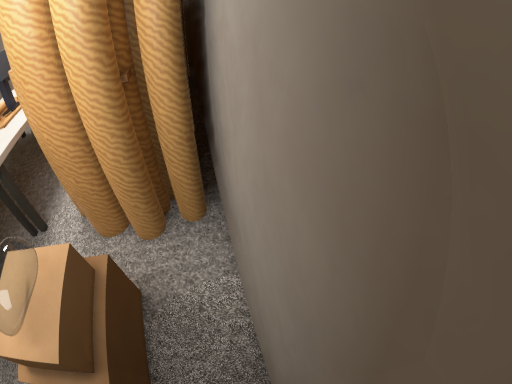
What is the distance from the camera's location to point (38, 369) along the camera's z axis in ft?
1.76

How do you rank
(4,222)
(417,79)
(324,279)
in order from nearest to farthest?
(417,79)
(324,279)
(4,222)

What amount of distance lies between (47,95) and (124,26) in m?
0.47

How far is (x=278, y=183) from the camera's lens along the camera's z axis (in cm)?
34.6

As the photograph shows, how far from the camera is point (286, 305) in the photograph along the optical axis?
0.42 m

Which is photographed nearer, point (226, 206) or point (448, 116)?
point (448, 116)

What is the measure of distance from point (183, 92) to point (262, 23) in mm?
877

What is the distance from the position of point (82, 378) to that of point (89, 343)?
0.15 m

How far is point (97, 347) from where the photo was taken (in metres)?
0.67

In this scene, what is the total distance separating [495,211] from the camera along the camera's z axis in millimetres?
64

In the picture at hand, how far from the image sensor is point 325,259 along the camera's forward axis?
0.23 metres

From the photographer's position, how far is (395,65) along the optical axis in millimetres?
102

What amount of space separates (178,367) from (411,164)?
1359mm

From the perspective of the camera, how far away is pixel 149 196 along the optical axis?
1340 millimetres

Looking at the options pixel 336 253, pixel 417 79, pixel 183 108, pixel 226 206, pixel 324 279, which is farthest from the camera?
pixel 226 206

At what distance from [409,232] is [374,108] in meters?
0.07

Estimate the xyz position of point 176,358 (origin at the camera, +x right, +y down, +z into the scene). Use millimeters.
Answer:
(-409, 856, 1039)

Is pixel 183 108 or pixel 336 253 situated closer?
pixel 336 253

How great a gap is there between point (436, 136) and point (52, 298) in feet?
3.22

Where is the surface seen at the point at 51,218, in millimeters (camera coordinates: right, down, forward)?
(-1721, 223, 1596)

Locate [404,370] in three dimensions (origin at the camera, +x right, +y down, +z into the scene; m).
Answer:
(0.102, 0.122, 0.118)

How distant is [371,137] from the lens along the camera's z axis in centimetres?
13.7

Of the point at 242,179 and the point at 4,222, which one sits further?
the point at 4,222
